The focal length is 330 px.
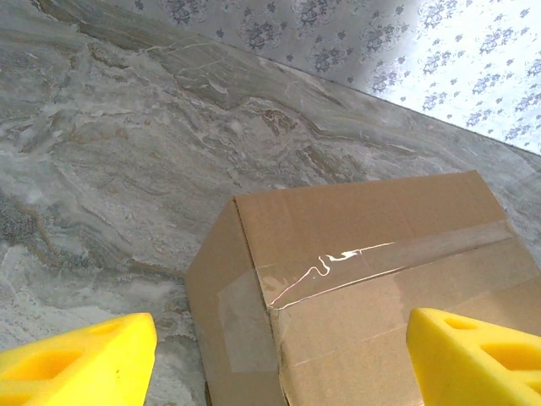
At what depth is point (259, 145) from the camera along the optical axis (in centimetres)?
43.9

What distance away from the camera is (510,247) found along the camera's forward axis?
25.4 centimetres

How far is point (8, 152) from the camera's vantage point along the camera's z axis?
310 millimetres

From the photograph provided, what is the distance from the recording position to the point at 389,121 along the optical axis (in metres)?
0.586

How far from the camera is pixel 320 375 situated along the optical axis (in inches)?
5.98

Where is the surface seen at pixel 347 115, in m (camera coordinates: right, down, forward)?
(0.121, -0.145, 0.546)

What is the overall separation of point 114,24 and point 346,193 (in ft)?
1.375

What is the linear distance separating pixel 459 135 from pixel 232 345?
641 millimetres

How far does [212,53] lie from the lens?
49.2cm

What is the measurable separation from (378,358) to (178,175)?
28.0cm

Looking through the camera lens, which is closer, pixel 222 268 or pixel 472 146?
pixel 222 268

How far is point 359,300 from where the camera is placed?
180 millimetres

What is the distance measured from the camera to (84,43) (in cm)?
41.0

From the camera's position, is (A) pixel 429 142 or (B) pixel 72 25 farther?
(A) pixel 429 142

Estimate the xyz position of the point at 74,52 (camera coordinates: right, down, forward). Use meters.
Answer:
(-0.242, -0.182, 0.397)

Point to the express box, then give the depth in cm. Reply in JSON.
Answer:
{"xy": [363, 279], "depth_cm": 18.8}

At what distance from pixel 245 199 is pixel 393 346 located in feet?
0.364

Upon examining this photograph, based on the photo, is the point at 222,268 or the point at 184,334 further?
the point at 184,334
